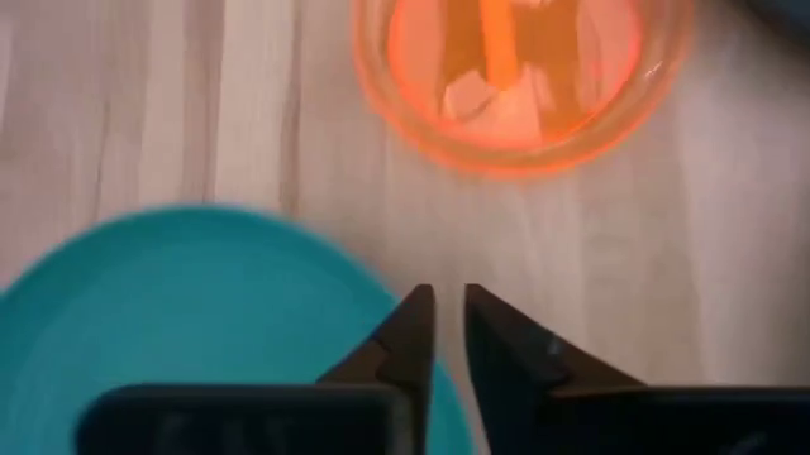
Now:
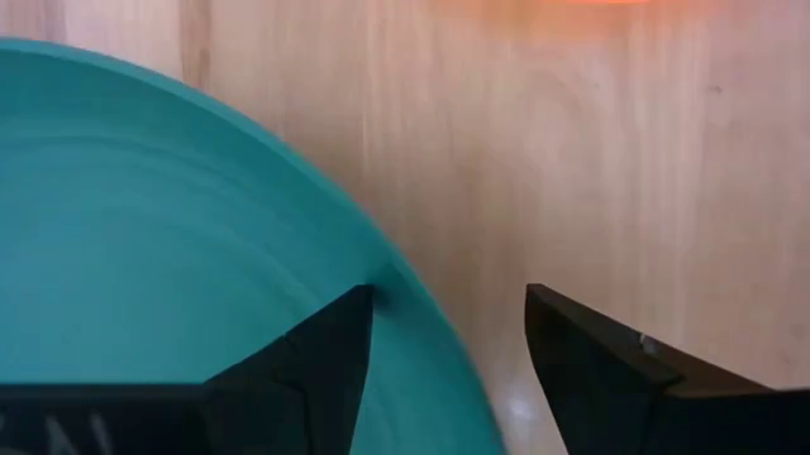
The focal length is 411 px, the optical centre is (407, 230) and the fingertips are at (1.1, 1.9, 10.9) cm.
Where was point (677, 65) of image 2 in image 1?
[565, 202]
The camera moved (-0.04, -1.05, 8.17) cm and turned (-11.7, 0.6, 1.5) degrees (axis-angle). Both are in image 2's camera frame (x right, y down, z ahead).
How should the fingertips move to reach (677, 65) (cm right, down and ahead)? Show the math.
Match in image 1: (565, 202)
Lens distortion: small
With the camera's turn undone = (565, 202) rotated by (11.7, -0.6, -1.5) degrees = (564, 111)
Parallax in x = 564 - 677 = -113 px
Pixels from centre = 564 - 407 = 157 px
Depth = (focal length · move right - pixels from centre · move ahead) / parallax = (411 · (-0.04) - 157 · 8.17) / (-113) = (-16.44 - 1282.69) / (-113) = -1299.13 / (-113) = 11.5 cm
Right of the camera ≈ 7.7 cm
Down from the camera ≈ -4.7 cm
From the fingertips = (right, down, depth) - fingertips = (7.7, -4.7, 11.5) - (1.1, 1.9, 10.9) = (6.6, -6.6, 0.6) cm
If I closed now, would that point be between the fingertips? no
